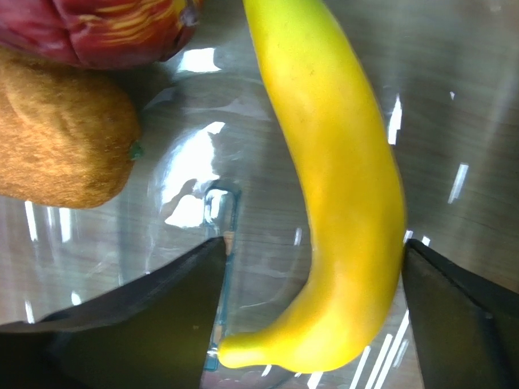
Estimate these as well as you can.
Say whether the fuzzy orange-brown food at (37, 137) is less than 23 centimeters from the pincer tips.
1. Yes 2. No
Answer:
1
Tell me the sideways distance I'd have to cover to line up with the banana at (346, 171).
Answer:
right by 0.011 meters
